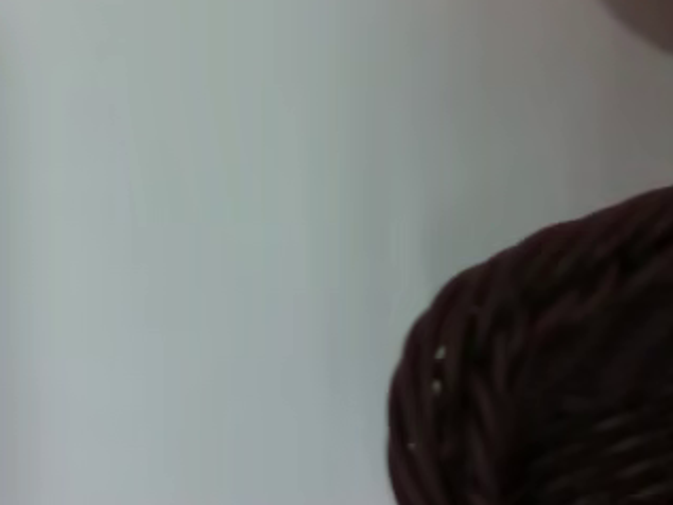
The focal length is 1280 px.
[INFO] depth to pixel (134,472) (mm): 293
[INFO] estimated 3D distance, pixel (325,340) to pixel (608,124) (mm): 90
[INFO] camera range to pixel (325,340) (mm): 304
[INFO] estimated depth of pixel (608,124) (mm): 325
[INFO] viewer distance to pixel (587,194) (mm): 320
[INFO] depth to pixel (606,37) (mm): 330
[INFO] pixel (438,141) depth value (mm): 318
[INFO] pixel (563,423) camera range (mm): 297
